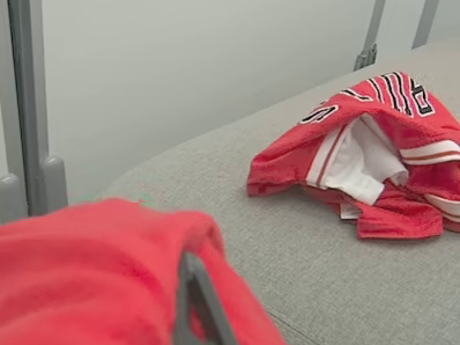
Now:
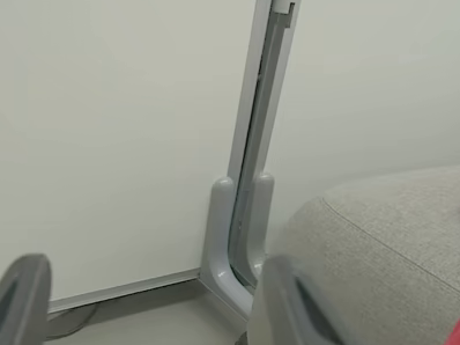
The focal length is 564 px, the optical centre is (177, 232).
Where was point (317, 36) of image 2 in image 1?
[67, 0]
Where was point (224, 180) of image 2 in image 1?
[7, 177]
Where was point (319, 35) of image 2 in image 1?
out of view
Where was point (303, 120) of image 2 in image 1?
[77, 93]
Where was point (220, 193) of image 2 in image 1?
[6, 193]
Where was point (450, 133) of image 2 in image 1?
[232, 67]
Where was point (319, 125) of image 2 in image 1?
[96, 93]
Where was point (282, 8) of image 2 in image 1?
out of view
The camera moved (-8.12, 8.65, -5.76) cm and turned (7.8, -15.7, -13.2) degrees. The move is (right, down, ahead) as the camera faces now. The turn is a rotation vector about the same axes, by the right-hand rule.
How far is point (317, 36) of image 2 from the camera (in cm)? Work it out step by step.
In image 1: (67, 0)
Lens distortion: small
Without the rotation = (67, 0) rotated by (-7.8, 15.7, 13.2) degrees = (268, 85)
Shift in x = 268 - 317 = -49 px
Pixels from centre = 268 - 177 = 91 px
Depth = (focal length * move right - pixels from centre * move ahead) / shift = (564 * (-8.12) - 91 * (-5.76)) / (-49) = (-4579.68 - (-524.16)) / (-49) = -4055.52 / (-49) = 82.8 cm
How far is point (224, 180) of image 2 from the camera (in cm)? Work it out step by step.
In image 1: (7, 177)
Lens distortion: small
Without the rotation = (7, 177) rotated by (-7.8, 15.7, 13.2) degrees = (173, 236)
Shift in y = 236 - 180 = 56 px
Pixels from centre = 236 - 232 = 4 px
Depth = (focal length * move down - pixels from centre * move ahead) / shift = (564 * 8.65 - 4 * (-5.76)) / 56 = (4878.6 - (-23.04)) / 56 = 4901.64 / 56 = 87.5 cm
